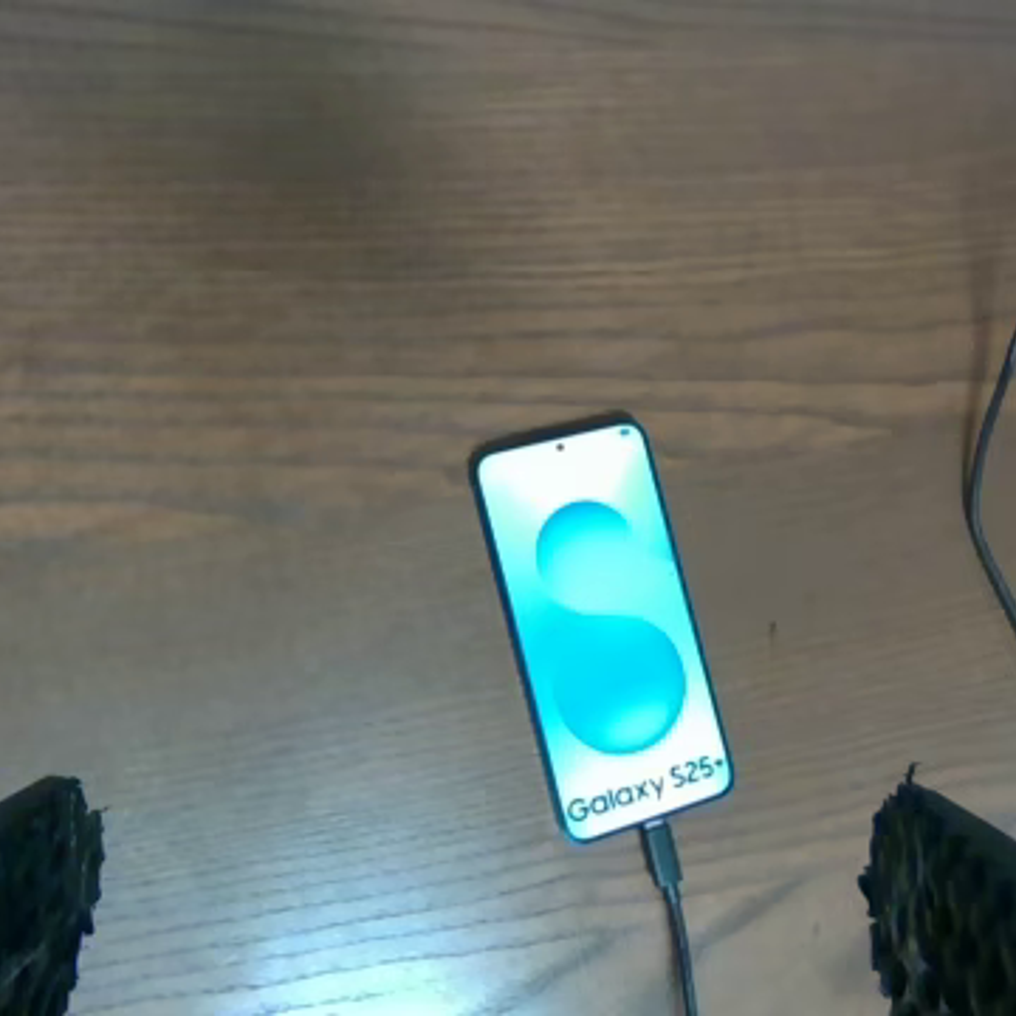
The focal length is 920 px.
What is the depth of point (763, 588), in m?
0.397
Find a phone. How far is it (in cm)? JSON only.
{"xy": [619, 695], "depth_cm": 36.5}
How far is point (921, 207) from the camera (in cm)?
44.2
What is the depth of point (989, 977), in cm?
7.6
